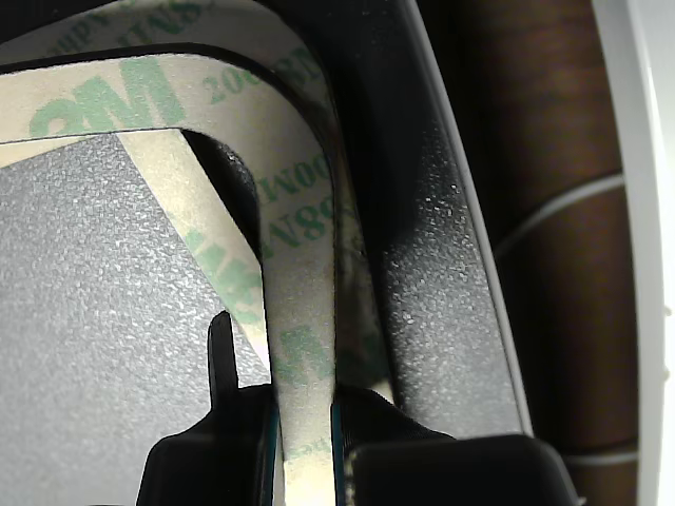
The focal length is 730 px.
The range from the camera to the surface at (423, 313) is 150 mm.
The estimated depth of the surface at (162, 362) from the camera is 155 mm.
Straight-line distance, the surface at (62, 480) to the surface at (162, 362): 58 mm.
